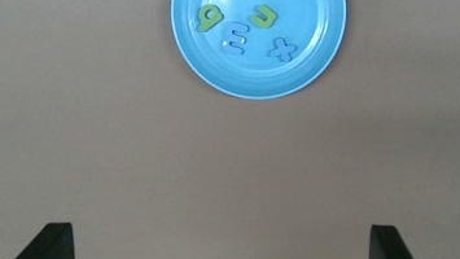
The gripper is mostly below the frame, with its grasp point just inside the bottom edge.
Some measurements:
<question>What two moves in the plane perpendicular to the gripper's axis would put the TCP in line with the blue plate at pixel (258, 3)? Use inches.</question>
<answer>Go 0.6 in to the right and 3.8 in up.</answer>
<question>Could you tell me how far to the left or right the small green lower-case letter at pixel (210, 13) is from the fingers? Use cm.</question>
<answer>Just about 4.0 cm to the left.</answer>
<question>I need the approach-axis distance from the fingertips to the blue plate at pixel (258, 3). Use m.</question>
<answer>Estimated 0.435 m.</answer>
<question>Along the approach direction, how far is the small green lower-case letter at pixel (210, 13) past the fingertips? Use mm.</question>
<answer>Estimated 434 mm.</answer>
